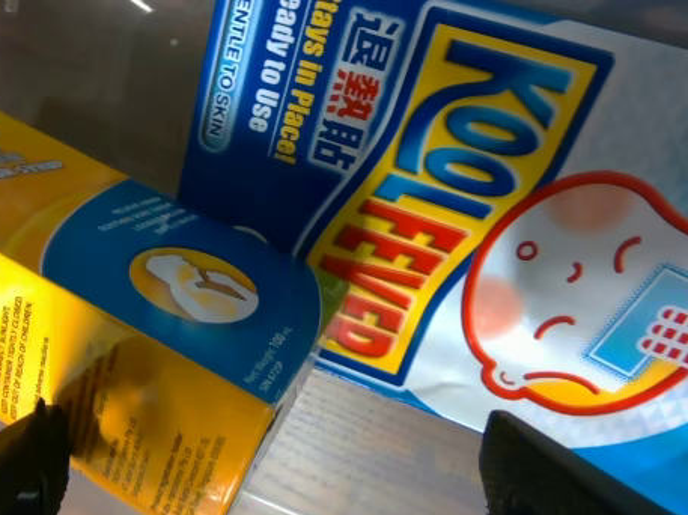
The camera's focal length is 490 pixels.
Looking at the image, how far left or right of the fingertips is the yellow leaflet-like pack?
left 0.040 meters
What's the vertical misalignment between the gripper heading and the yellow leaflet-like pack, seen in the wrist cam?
up 0.031 meters
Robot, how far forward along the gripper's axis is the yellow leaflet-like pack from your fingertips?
0.008 meters
